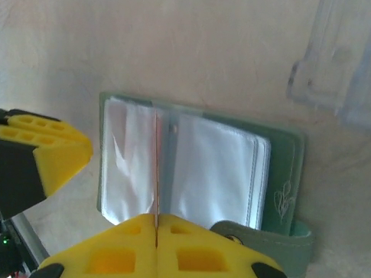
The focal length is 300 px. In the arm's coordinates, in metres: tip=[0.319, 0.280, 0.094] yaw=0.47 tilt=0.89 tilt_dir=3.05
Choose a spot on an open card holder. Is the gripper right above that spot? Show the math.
Open card holder: at (285, 163)
Going straight down, the gripper lands at: (272, 184)
Gap right in the picture ≈ 0.006 m
Gap up in the picture ≈ 0.010 m
Picture right, in the arm's axes = (cos(yaw), sin(yaw)) = (cos(0.47), sin(0.47)) = (0.892, 0.453)
Picture up, in the arm's axes = (-sin(yaw), cos(yaw)) = (-0.453, 0.892)
Move = gap right * picture right + gap up * picture up = 0.006 * (0.892, 0.453) + 0.010 * (-0.453, 0.892) = (0.001, 0.012) m
Target = tip + move = (0.319, 0.280) + (0.001, 0.012) = (0.320, 0.292) m
Length of the move = sqrt(0.001^2 + 0.012^2) = 0.012 m
Lined up (within 0.02 m)? 0.012 < 0.02, so yes
